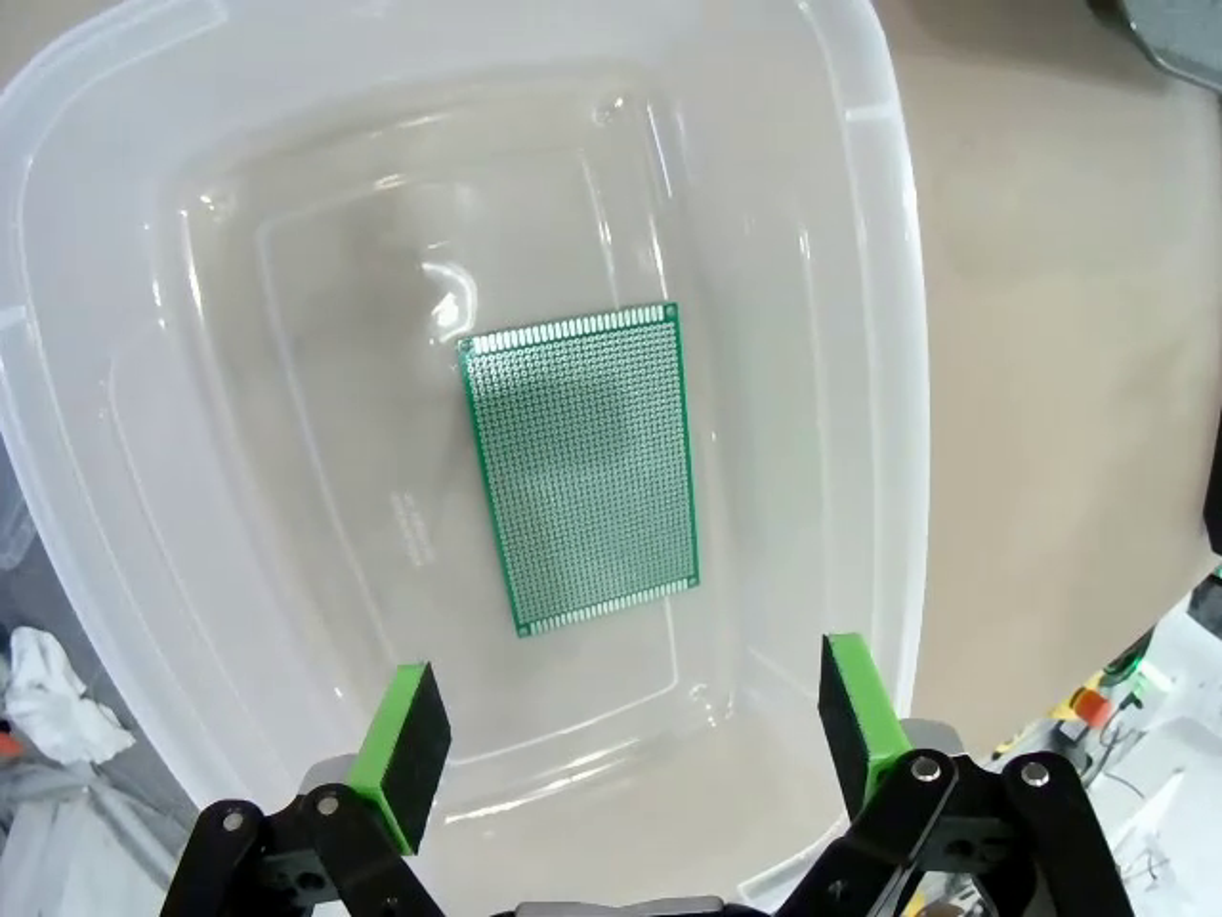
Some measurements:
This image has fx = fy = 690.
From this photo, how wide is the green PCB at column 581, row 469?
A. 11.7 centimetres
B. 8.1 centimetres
B
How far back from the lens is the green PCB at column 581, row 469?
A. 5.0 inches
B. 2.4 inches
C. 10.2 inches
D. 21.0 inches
C
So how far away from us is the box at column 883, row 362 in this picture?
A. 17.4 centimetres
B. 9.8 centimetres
A
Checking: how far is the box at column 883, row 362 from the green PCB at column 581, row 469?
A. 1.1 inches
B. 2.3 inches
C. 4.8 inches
C
